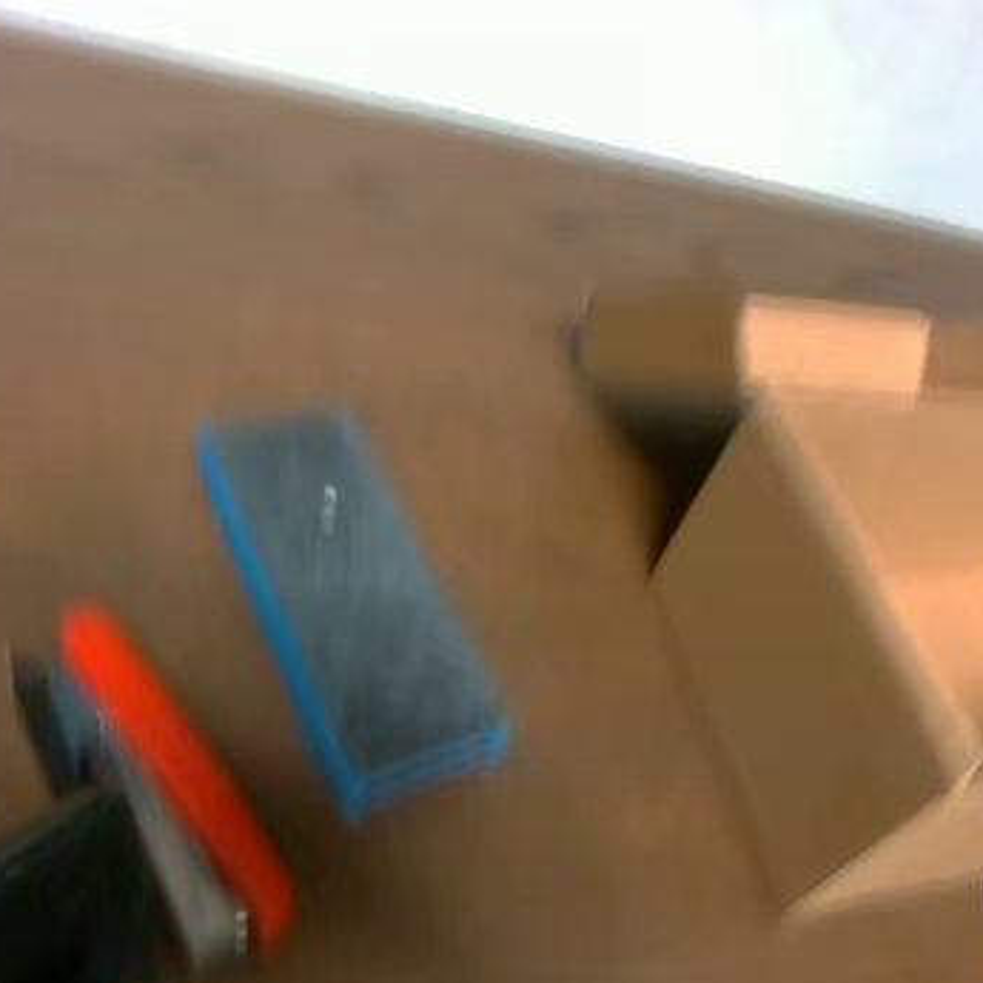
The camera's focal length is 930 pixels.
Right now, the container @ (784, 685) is 206 mm from the gripper tips.
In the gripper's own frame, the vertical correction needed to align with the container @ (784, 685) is 102 mm down.
